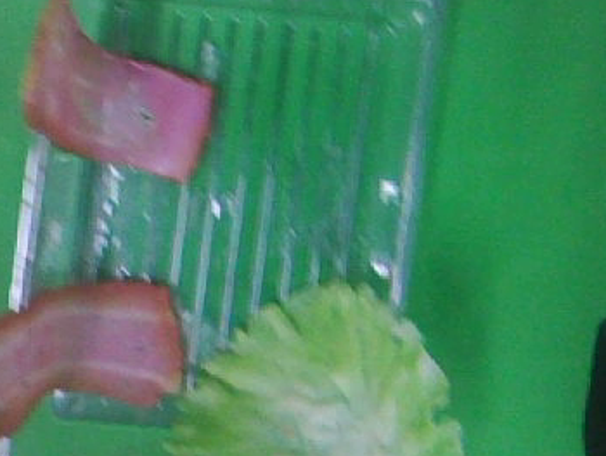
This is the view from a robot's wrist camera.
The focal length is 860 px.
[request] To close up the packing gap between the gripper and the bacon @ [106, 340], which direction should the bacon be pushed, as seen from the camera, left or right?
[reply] right
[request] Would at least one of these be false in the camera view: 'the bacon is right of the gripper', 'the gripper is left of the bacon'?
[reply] yes
